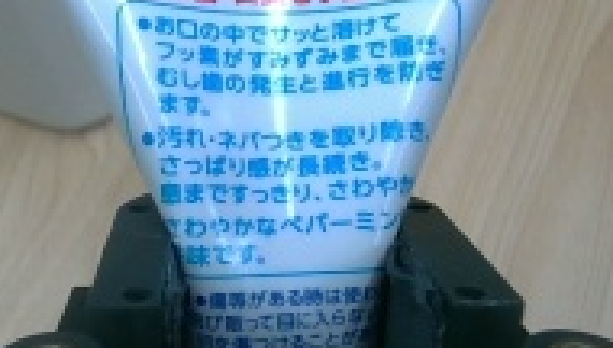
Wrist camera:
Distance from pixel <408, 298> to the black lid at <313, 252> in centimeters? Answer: I can't find the black lid in this picture.
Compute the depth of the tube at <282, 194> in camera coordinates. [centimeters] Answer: That's 9.0 cm.
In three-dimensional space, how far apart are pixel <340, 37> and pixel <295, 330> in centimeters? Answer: Somewhere around 3.8 cm.
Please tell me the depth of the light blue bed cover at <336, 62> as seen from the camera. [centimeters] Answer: I don't see any light blue bed cover in this image.
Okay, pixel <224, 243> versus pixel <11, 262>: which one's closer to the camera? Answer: Pixel <224, 243> is in front.
